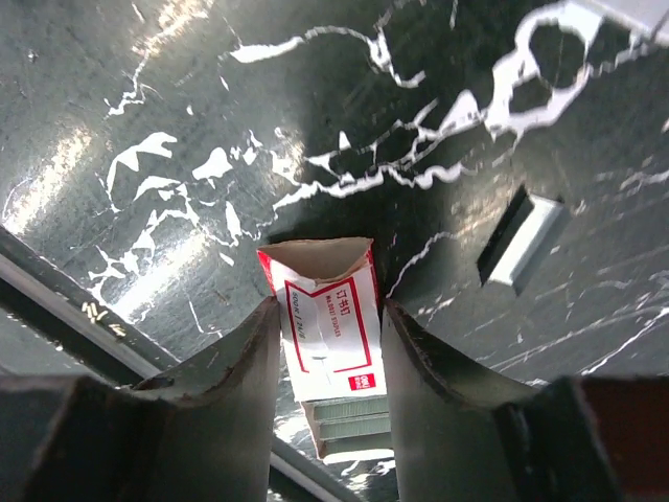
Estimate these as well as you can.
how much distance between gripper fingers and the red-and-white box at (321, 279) 21 millimeters
